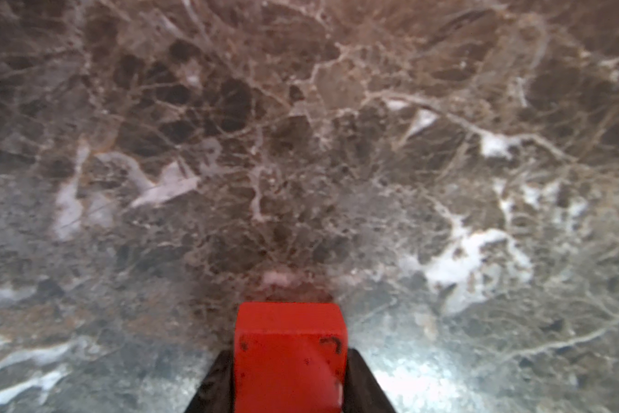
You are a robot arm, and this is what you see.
(1) Looking at this frame, how far are the fingertips from the red block @ x=289, y=377, in cm?
Solution: Roughly 1.4 centimetres
